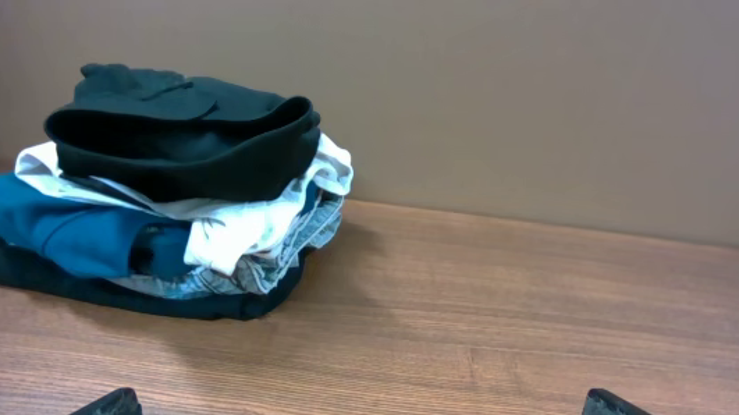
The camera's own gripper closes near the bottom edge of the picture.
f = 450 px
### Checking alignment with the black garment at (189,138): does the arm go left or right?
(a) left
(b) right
(a) left

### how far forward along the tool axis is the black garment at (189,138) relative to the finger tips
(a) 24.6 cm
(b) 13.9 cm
(a) 24.6 cm

